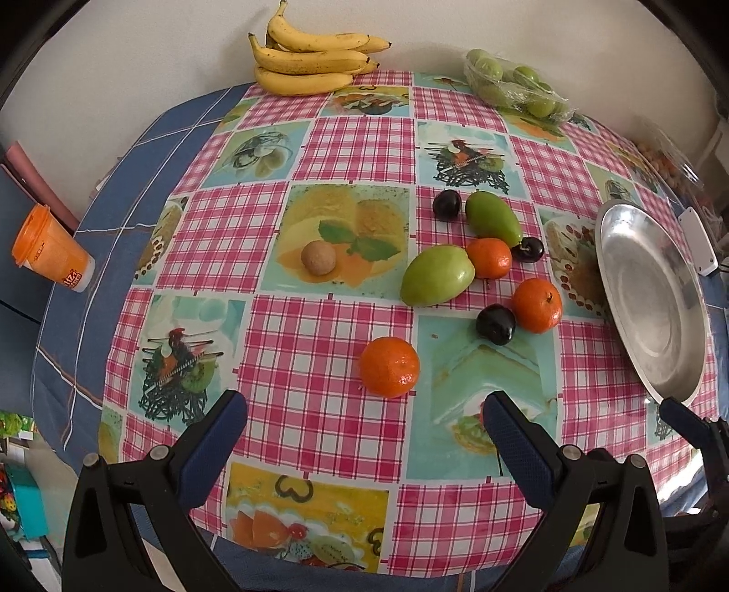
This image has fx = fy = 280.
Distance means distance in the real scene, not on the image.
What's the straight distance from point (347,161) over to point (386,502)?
301 mm
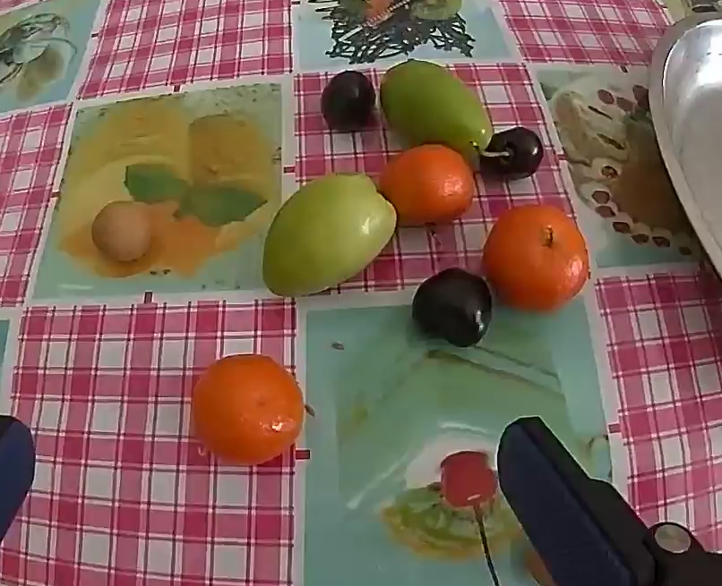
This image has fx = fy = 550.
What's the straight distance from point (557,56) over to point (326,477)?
240 mm
